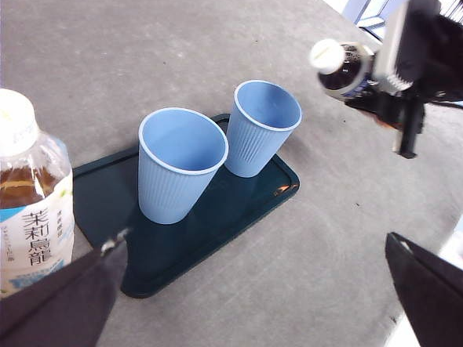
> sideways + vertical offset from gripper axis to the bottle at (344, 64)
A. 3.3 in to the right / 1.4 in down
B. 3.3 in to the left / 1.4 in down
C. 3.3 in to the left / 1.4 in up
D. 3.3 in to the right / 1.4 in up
D. 3.3 in to the right / 1.4 in up
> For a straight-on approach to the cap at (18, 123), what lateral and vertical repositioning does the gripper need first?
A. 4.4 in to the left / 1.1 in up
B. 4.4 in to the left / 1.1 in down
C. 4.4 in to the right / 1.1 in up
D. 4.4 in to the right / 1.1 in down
A. 4.4 in to the left / 1.1 in up
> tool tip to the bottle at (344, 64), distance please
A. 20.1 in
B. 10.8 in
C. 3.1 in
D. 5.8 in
B. 10.8 in
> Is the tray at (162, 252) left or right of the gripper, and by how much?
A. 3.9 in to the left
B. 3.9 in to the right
A. 3.9 in to the left
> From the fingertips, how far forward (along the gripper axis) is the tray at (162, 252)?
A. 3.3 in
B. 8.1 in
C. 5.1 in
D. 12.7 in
B. 8.1 in
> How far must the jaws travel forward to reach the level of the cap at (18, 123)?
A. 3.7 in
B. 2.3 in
B. 2.3 in
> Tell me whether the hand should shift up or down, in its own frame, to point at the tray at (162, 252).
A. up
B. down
B. down
